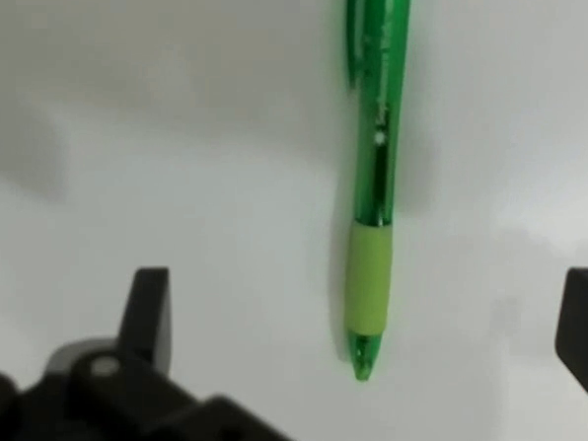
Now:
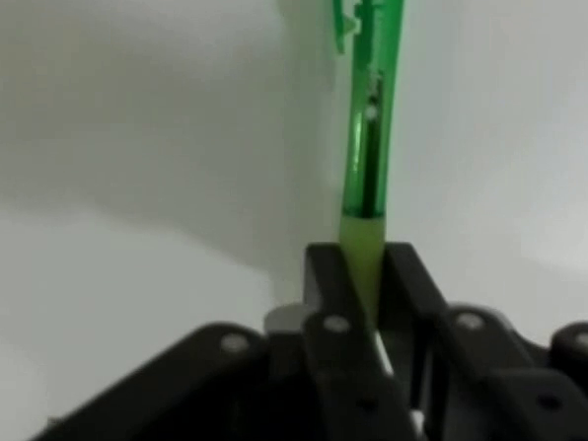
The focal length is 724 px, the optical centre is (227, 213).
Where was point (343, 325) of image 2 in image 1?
on the gripper
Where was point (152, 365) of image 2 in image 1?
on the gripper
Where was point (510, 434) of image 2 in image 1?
on the gripper
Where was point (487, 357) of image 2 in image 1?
on the gripper
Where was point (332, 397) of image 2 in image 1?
on the gripper
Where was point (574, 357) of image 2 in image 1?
on the gripper
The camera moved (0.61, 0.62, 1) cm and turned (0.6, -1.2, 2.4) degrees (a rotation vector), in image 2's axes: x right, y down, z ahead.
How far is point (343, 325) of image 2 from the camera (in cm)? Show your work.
Same point in image 1: it moves with the camera, so can't triangulate
Estimated depth ≈ 12.7 cm
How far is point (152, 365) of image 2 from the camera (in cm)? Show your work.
Same point in image 1: it moves with the camera, so can't triangulate
Estimated depth ≈ 11.4 cm
